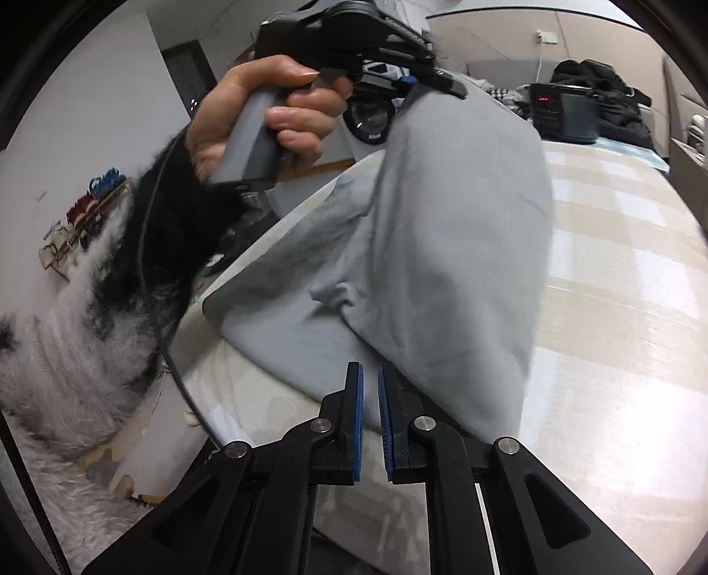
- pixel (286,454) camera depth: 0.066 m.
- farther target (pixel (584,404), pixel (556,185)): Pixel (556,185).
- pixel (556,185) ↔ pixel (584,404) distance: 0.281 m.
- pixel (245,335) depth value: 0.219 m.
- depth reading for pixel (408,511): 0.100 m.
